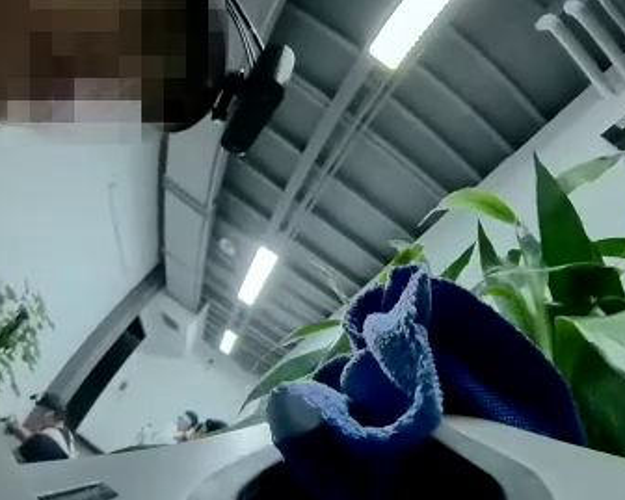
which one is more distant the point at column 239, row 378 or the point at column 294, row 225
The point at column 239, row 378 is the farther one.

Tell me the depth offset from the point at column 566, row 158 to the point at column 131, row 151. Roughly is fine.
About 172 cm further away.

Who is nearer to the camera, the point at column 166, row 155 or the point at column 397, row 78?
The nearer one is the point at column 397, row 78.

Find the depth of the point at column 406, row 173. Roughly is fine.
Close to 209 cm.

